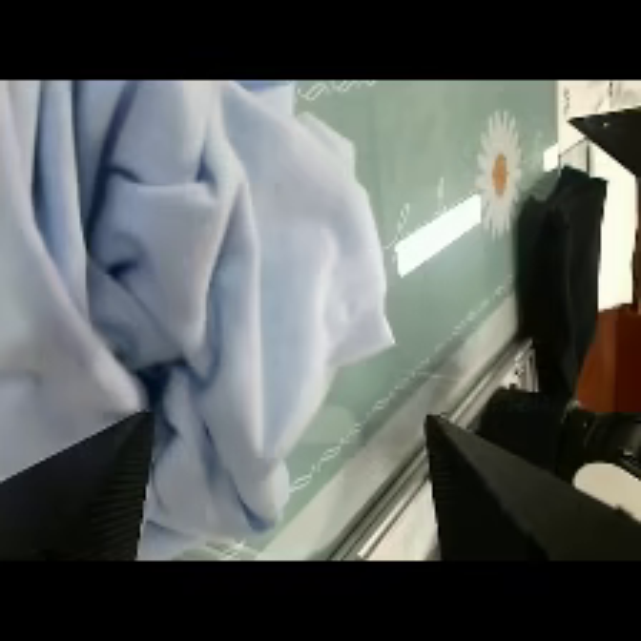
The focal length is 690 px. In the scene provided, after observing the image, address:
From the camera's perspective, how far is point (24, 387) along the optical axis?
0.862 feet

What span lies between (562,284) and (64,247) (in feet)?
1.974

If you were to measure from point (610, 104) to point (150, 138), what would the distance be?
0.890 m

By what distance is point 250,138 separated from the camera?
353 millimetres

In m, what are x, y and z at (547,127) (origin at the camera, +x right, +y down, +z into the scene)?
(0.277, -0.227, 0.763)

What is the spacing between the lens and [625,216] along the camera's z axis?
3.702ft

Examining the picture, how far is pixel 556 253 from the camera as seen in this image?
0.733 metres

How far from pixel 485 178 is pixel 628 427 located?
250 millimetres

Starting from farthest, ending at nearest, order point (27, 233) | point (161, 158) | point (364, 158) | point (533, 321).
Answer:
point (533, 321) > point (364, 158) > point (161, 158) > point (27, 233)

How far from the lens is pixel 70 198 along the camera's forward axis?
27.3cm

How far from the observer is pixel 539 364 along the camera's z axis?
0.791 m

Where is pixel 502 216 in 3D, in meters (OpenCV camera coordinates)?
(0.199, -0.113, 0.673)

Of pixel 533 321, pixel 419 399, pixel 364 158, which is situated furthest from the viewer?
pixel 533 321

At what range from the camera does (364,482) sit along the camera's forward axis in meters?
0.491

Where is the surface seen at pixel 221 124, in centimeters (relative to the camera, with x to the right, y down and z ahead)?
(-3.8, -10.2, 33.7)

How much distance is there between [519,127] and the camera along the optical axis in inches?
27.19

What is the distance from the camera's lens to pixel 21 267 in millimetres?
258

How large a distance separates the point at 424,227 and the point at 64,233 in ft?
1.079

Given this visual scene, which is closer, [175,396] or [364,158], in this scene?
[175,396]

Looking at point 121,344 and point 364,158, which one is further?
point 364,158

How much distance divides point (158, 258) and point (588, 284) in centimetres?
64.6

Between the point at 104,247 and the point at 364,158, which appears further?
the point at 364,158

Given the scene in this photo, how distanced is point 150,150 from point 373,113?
20.6 cm
